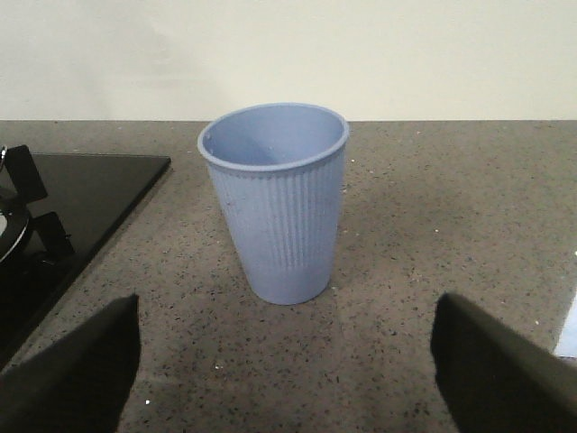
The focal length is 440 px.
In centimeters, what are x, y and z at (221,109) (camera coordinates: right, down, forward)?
(-8.3, -11.5, 52.1)

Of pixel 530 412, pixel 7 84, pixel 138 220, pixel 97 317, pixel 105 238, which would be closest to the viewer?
pixel 530 412

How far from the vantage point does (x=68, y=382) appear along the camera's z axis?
8.0 cm

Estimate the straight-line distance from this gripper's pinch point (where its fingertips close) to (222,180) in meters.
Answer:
0.117

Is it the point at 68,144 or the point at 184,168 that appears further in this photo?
the point at 68,144

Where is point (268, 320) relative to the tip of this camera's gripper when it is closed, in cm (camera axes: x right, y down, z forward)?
(-1.5, 3.7, 15.0)

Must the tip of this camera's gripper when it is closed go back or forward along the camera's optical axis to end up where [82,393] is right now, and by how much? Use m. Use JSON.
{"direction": "back", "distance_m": 0.033}

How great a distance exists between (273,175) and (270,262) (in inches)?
2.42

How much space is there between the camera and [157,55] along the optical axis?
498mm

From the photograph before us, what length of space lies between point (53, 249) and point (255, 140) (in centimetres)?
18.4

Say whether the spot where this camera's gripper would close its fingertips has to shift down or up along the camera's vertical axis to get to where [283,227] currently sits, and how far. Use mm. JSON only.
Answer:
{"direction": "up", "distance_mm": 21}

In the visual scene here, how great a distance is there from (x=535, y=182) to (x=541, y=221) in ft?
0.180

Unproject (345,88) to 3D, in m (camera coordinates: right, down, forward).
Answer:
(0.058, -0.127, 0.476)

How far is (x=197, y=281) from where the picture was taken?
0.301 metres

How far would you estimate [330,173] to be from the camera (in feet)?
0.722

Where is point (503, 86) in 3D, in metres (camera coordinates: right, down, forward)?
(0.211, -0.121, 0.445)

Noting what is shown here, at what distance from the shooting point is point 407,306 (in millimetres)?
268

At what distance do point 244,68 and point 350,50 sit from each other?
116 mm

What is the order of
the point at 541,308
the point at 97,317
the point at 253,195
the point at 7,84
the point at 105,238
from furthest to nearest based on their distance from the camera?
the point at 7,84 > the point at 105,238 > the point at 541,308 > the point at 253,195 > the point at 97,317

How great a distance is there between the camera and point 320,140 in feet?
0.838

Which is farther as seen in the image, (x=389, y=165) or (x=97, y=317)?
(x=389, y=165)

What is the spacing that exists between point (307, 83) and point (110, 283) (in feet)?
0.961

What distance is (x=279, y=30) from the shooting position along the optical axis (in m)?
0.459

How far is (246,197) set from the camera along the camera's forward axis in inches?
8.52

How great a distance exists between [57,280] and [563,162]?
1.360 ft

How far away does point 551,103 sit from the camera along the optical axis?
446 mm

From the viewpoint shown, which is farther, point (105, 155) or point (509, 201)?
point (105, 155)
